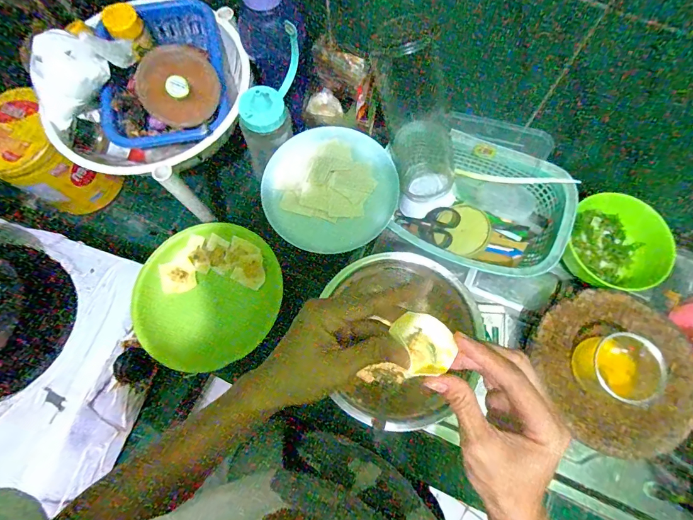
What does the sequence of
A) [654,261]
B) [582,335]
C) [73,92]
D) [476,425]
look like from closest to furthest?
[476,425] → [73,92] → [582,335] → [654,261]

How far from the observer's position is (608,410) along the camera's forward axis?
0.498 m

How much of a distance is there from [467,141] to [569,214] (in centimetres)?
18.1

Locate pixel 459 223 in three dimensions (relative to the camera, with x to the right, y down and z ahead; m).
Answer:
(0.167, -0.054, 0.556)

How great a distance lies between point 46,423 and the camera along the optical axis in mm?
519

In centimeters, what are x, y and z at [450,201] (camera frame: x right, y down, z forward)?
(16.3, -9.1, 58.7)

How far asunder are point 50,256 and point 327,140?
0.467 meters

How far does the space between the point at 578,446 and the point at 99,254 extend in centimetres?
76.1

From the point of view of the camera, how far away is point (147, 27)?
524 millimetres

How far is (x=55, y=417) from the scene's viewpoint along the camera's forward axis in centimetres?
52.1

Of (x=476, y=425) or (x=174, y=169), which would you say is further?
(x=174, y=169)

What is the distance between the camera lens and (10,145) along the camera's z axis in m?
0.591

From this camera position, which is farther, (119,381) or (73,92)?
(119,381)

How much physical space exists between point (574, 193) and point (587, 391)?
0.897 ft

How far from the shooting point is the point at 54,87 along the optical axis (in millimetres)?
467

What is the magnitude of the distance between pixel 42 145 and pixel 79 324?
0.280 metres

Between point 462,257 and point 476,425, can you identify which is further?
point 462,257

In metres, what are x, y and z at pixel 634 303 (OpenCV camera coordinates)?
(0.394, 0.059, 0.516)

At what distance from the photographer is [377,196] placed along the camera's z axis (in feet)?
1.709

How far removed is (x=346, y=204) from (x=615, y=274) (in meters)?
0.434

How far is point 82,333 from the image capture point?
550 millimetres

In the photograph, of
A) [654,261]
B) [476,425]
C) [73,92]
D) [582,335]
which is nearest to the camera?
[476,425]

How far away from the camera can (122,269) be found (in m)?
0.584
